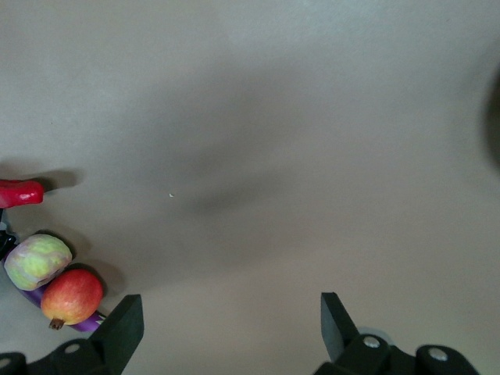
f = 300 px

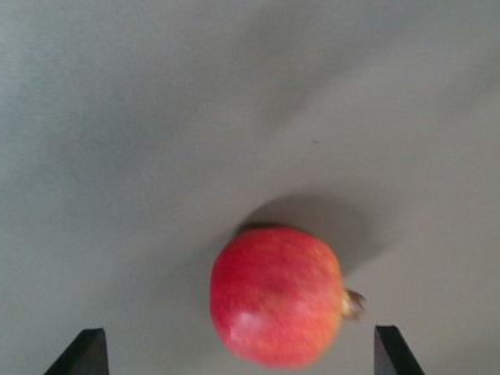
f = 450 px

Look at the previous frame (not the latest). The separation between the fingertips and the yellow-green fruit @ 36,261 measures 39 cm.
